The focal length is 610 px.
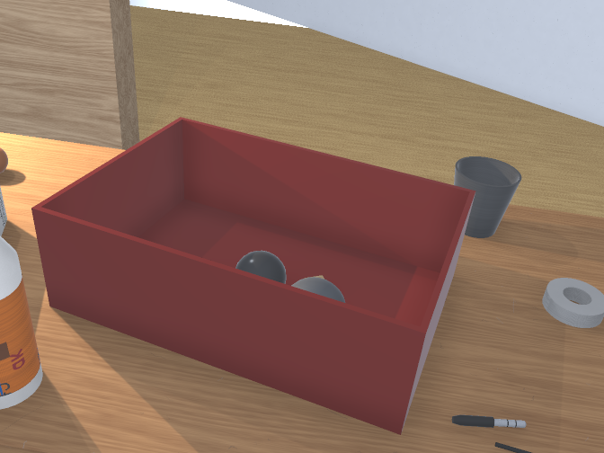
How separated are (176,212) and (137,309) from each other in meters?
0.241

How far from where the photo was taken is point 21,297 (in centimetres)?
50.0

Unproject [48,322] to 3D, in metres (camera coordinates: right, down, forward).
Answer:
(-0.256, 0.097, 0.623)

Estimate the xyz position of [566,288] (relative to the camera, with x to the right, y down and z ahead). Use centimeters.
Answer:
(31.1, 7.2, 70.8)

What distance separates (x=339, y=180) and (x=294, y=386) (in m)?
0.272

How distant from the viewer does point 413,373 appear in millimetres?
495

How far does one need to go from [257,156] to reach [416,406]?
0.361 meters

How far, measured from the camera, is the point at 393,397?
0.517m

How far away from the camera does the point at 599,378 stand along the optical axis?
2.008 feet

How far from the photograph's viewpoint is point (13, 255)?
488 millimetres

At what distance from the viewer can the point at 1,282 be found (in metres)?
0.473

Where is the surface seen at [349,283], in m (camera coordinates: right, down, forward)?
(0.055, 0.067, 0.709)

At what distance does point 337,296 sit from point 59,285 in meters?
0.279

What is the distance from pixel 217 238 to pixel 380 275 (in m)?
0.208

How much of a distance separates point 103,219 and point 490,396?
44.6 centimetres

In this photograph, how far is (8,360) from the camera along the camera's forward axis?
50.8 centimetres

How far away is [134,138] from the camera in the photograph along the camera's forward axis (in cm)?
279.1

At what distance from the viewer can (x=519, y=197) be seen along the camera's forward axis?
2.806 metres
